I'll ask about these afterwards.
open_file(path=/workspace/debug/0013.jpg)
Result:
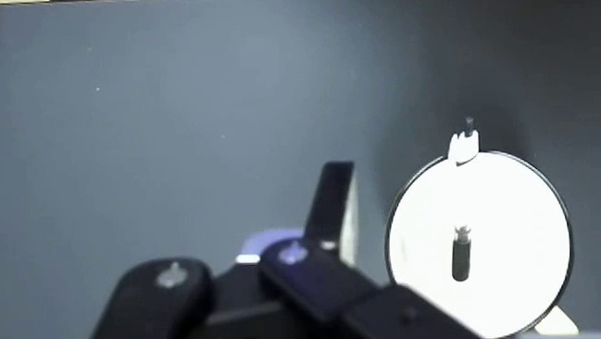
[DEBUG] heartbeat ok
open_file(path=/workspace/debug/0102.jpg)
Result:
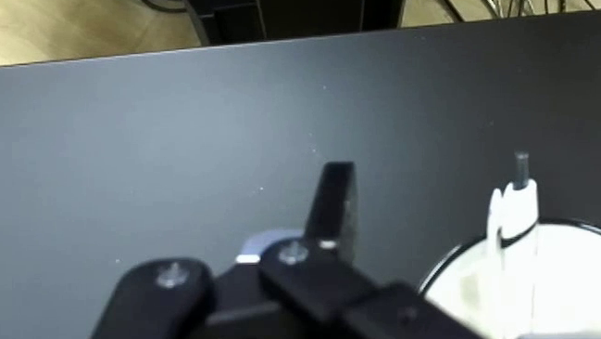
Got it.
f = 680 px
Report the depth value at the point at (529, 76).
30.2 centimetres
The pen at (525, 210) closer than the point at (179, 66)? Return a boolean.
true
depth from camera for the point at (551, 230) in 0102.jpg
19.7 centimetres
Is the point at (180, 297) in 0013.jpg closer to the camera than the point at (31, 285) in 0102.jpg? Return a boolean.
true
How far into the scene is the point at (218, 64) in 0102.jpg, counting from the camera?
31.0 centimetres
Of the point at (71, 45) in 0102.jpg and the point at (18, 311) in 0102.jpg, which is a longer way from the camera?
the point at (71, 45) in 0102.jpg
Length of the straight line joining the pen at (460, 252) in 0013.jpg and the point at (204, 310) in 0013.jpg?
25.0 centimetres
